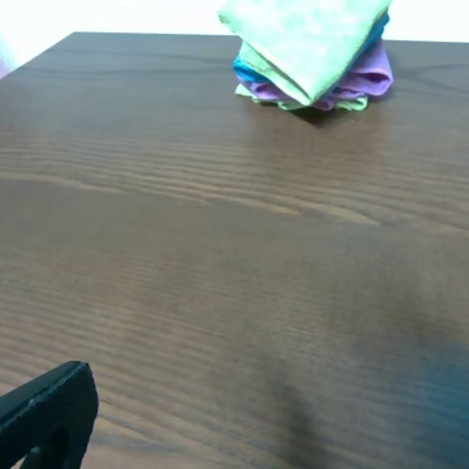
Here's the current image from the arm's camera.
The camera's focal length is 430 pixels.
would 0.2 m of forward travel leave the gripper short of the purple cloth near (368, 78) Yep.
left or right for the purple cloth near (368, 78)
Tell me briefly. Compared with the jaws, the purple cloth near (368, 78) is off to the right.
